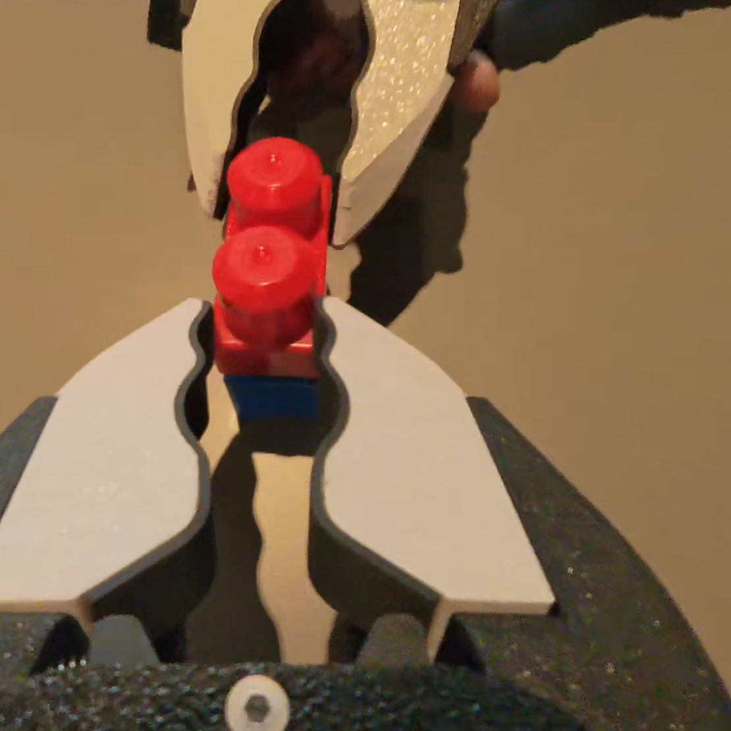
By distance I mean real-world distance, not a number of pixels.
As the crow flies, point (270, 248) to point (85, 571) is 0.089 meters.
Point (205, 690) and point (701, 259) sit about 0.256 meters from each other.
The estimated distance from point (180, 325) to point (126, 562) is 0.056 meters.
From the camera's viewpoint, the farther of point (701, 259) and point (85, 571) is point (701, 259).
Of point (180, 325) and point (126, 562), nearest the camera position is point (126, 562).
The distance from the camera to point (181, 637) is 0.165 meters.
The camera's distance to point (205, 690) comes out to 0.049 meters.
